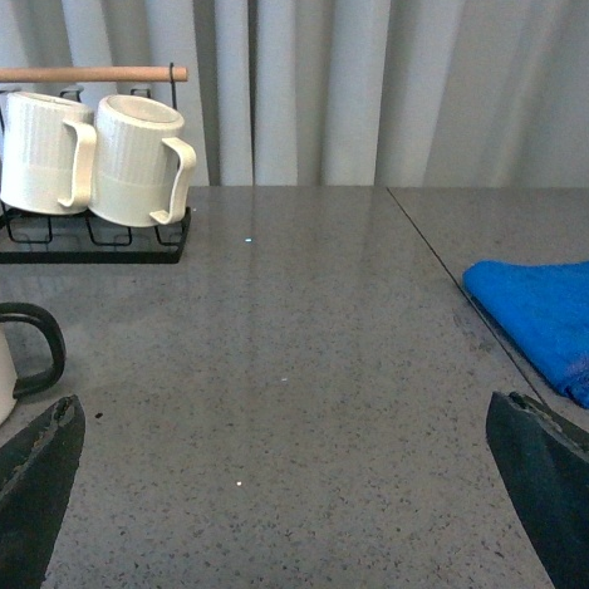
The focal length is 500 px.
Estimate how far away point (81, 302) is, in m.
0.443
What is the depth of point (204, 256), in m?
0.523
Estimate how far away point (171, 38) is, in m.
0.632
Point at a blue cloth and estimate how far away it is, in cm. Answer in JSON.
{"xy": [565, 313], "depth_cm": 38.5}
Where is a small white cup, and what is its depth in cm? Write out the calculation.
Location: (49, 133)
Edges: (44, 214), (52, 97)
Size in the image = sqrt((52 - 44)^2 + (214 - 97)^2) = 117 px
Actual size: about 10.2 cm
Distance = focal length * actual size / size in the image = 500 * 10.2 / 117 = 43.6 cm
